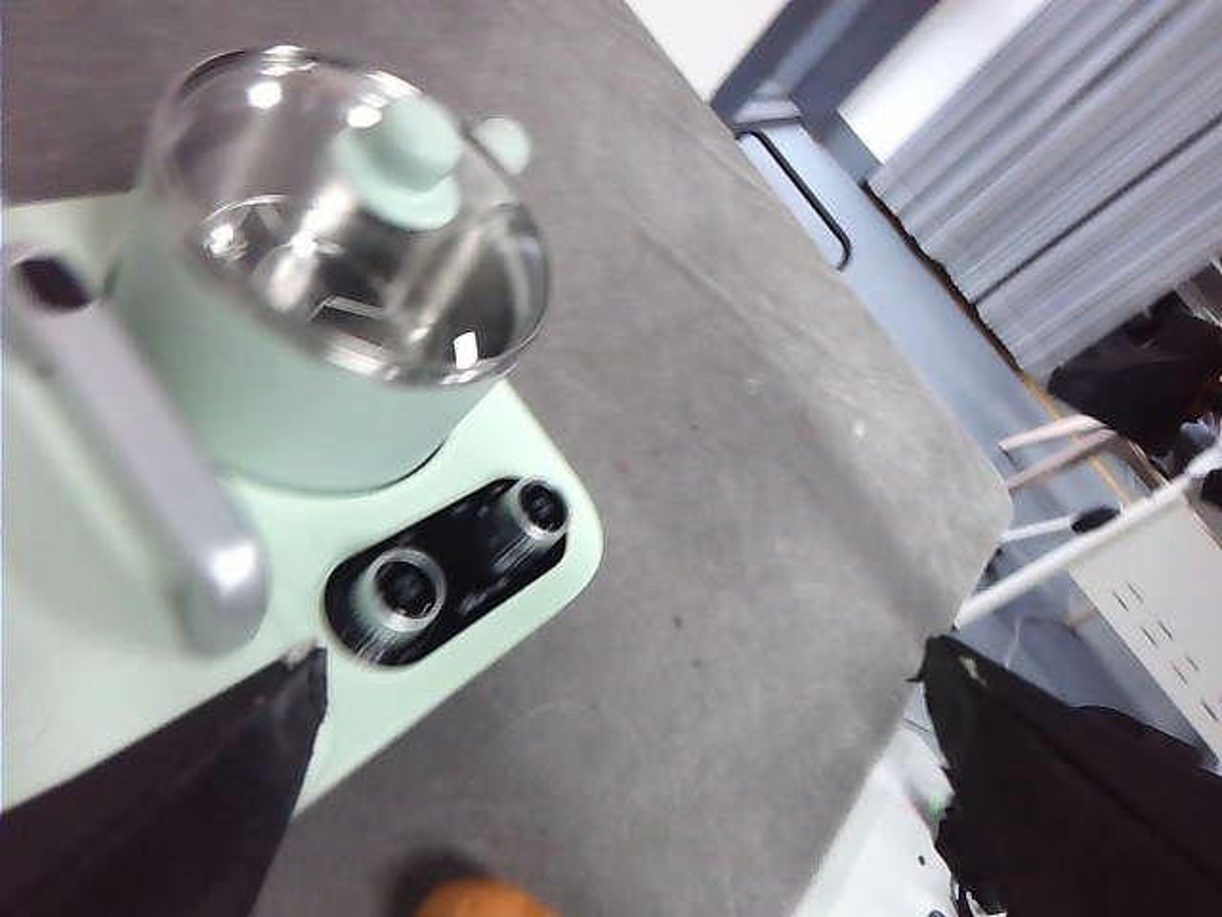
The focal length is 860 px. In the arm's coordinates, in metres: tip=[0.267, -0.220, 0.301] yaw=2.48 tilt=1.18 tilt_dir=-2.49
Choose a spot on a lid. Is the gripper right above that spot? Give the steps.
Lid: pixel (358, 218)
Going straight down, the gripper lands: below the picture
Offset right in the picture: about -0.052 m
Offset up in the picture: about 0.224 m
Picture right, in the arm's axes = (cos(yaw), sin(yaw)) = (cos(2.48), sin(2.48)) = (-0.789, 0.614)
Picture up, in the arm's axes = (-sin(yaw), cos(yaw)) = (-0.614, -0.789)
Move = offset right * picture right + offset up * picture up = -0.052 * (-0.789, 0.614) + 0.224 * (-0.614, -0.789) = (-0.097, -0.209) m
Target = tip + move = (0.267, -0.220) + (-0.097, -0.209) = (0.170, -0.429) m
Length of the move = sqrt((-0.097)^2 + (-0.209)^2) = 0.230 m
Lined up (within 0.02 m)? 0.230 >= 0.02, so no
